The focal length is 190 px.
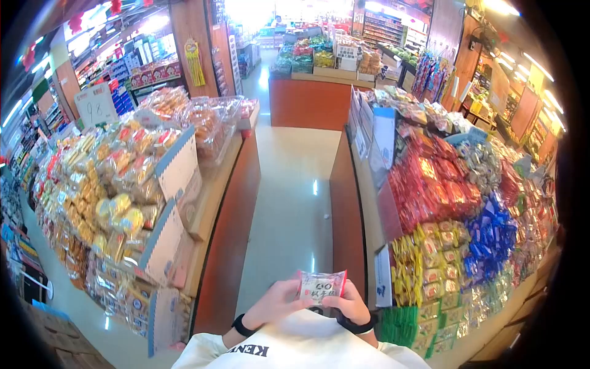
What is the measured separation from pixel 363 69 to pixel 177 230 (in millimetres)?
2400

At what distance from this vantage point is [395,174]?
61.0 centimetres

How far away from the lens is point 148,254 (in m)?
0.379

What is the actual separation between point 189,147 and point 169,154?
0.138 m

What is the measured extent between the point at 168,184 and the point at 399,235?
2.497 ft

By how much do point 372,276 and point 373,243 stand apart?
15.1 cm

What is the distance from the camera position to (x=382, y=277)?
22.01 inches

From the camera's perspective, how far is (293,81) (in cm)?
209.0

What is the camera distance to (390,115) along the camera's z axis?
0.612 meters

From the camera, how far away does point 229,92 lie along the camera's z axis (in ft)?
8.519

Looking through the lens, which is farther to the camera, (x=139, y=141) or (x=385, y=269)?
(x=385, y=269)

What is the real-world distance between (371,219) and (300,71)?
1824 mm

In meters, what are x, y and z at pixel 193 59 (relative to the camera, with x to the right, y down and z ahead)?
(-1.170, -1.586, 1.905)

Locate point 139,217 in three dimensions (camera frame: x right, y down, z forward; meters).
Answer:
(-0.402, 0.104, 0.413)

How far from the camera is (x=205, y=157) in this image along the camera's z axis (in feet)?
2.338

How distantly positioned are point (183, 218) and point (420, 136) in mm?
898

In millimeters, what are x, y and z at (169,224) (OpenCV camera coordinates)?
(-353, 137, 504)

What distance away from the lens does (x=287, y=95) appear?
2181 mm

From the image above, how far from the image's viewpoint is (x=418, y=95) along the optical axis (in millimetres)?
2593
